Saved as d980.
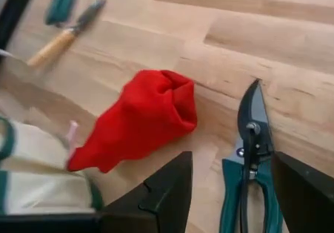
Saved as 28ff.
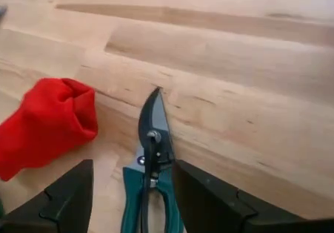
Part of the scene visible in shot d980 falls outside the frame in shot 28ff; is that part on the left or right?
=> Left.
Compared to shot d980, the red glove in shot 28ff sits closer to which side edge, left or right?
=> Left.
